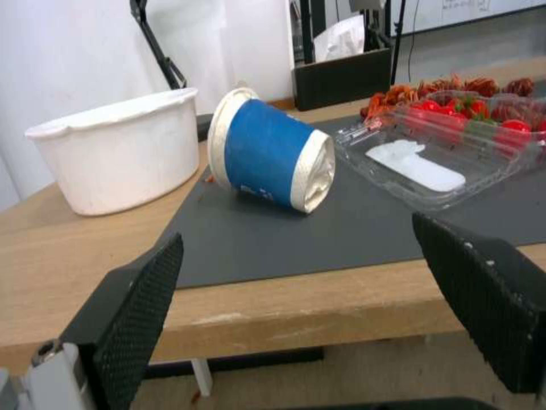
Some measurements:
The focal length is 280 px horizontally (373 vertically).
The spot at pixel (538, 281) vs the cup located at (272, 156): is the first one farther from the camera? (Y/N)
N
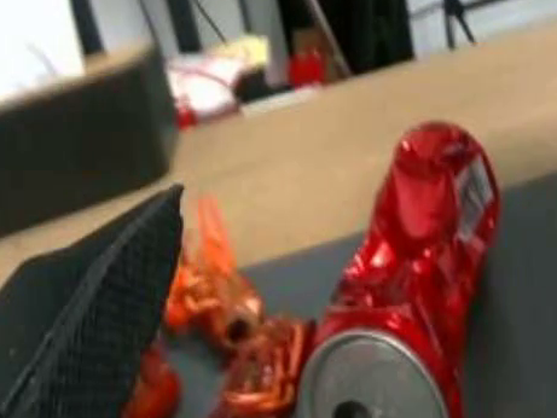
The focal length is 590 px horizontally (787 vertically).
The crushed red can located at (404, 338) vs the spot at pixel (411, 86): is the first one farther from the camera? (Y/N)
N
